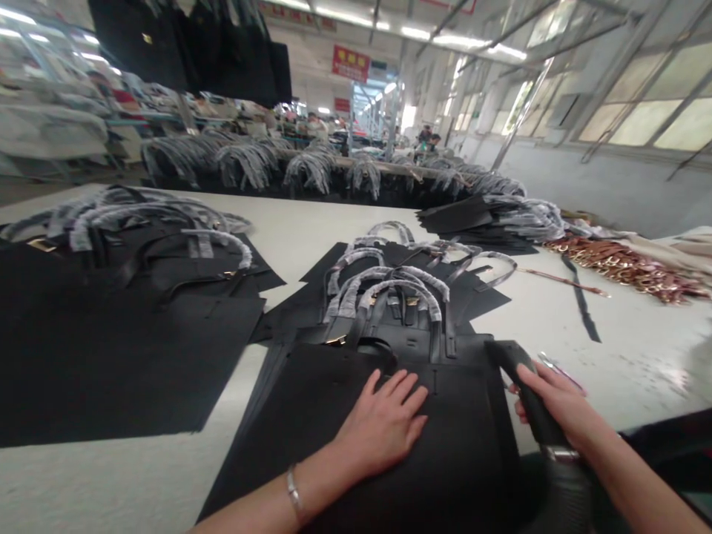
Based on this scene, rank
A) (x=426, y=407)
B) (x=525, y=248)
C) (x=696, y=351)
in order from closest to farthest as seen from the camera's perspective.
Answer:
(x=426, y=407) → (x=696, y=351) → (x=525, y=248)

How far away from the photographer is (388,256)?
71.9 cm

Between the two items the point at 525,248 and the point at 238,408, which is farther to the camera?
the point at 525,248

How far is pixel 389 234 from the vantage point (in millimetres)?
913

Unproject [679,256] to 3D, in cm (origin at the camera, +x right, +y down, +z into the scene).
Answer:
(134.4, -6.3, 72.4)

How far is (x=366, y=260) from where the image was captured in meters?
0.686

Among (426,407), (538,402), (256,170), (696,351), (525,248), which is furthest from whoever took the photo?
(256,170)

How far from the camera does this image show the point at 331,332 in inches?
17.83

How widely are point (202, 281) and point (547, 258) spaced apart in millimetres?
1116

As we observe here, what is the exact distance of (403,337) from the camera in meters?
0.448

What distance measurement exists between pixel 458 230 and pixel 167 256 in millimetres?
898

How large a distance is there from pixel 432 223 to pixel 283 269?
2.295 ft

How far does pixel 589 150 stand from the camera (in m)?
2.665

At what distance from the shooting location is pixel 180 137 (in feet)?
4.677

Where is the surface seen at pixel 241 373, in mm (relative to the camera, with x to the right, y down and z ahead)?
(-175, 224, 408)

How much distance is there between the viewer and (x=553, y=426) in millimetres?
228

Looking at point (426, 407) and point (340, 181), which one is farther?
point (340, 181)

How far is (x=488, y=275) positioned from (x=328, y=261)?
50.5 cm

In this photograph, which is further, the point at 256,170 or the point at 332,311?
the point at 256,170

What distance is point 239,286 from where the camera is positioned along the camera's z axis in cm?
59.7

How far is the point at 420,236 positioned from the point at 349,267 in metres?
0.416

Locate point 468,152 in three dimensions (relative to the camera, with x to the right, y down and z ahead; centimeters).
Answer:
(282.6, -384.7, 547.3)

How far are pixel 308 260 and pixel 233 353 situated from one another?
1.219ft
